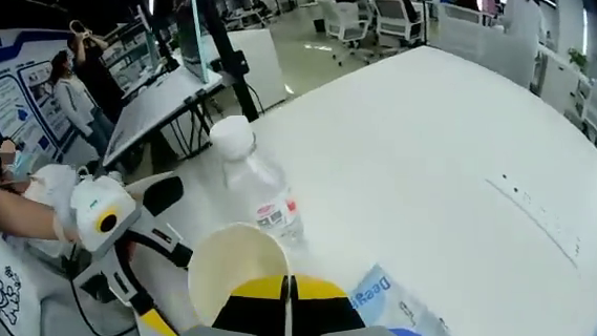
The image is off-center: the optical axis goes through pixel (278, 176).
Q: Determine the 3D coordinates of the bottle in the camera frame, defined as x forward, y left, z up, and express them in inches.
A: (6.9, 1.0, -0.1)
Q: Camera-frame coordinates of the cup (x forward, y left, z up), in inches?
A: (5.4, 1.3, -2.0)
